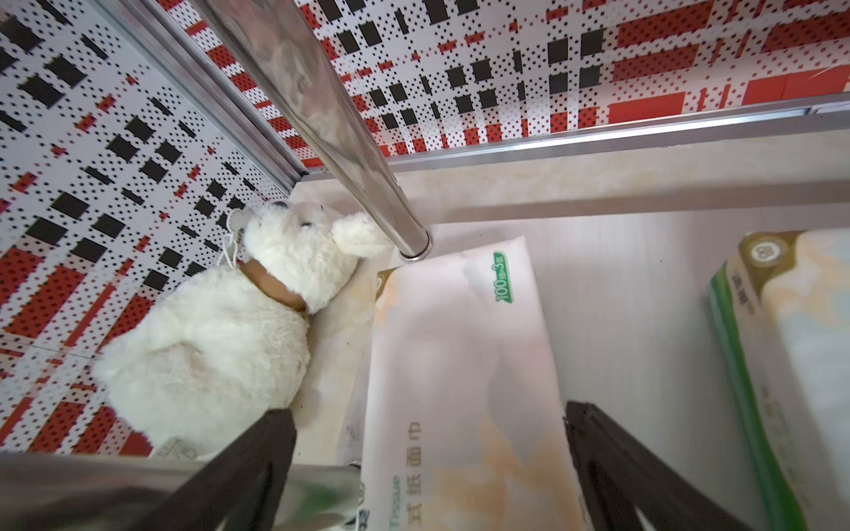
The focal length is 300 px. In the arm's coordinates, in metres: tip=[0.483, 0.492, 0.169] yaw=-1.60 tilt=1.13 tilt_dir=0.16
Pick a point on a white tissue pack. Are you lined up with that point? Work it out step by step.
White tissue pack: at (467, 461)
Spot straight below the gripper: (452, 442)
Offset right in the image ≈ 0.005 m
Offset up in the image ≈ -0.006 m
Image right, in the arm's axes = (cos(yaw), sin(yaw)) = (cos(-1.60), sin(-1.60)) = (-0.029, -1.000)
Image up, in the arm's axes = (-sin(yaw), cos(yaw)) = (1.000, -0.029)
Move = offset right × image right + offset up × image up = 0.005 × (-0.029, -1.000) + (-0.006) × (1.000, -0.029) = (-0.006, -0.005) m
Goal = tip + move = (0.483, 0.492) + (-0.006, -0.005) = (0.477, 0.487) m
Length of the move = √((-0.006)² + (-0.005)²) = 0.008 m
Lined up (within 0.02 m)? 0.008 < 0.02, so yes
